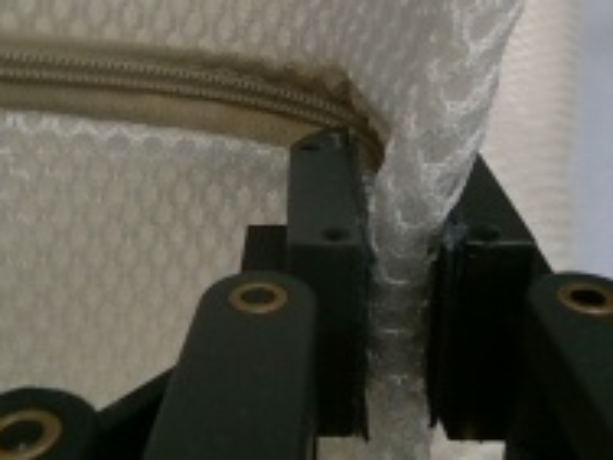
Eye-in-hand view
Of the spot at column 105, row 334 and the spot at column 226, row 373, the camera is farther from the spot at column 105, row 334.
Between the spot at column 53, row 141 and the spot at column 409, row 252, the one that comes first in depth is the spot at column 409, row 252.
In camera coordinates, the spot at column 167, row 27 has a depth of 0.159 meters.
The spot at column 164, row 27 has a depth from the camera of 0.159 meters.
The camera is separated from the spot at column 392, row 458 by 0.096 meters.
